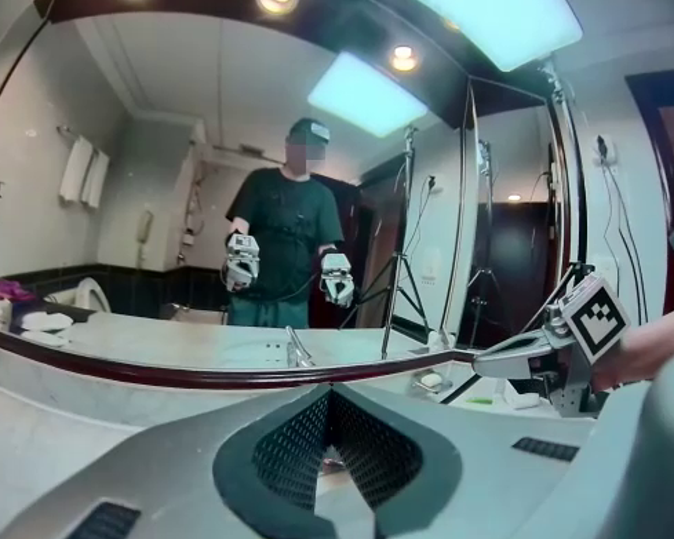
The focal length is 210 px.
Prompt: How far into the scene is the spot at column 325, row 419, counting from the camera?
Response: About 9.2 centimeters.

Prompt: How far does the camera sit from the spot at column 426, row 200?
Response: That's 112.6 centimeters.

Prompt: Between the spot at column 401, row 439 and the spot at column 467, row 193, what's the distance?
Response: I'd say 115.5 centimeters.

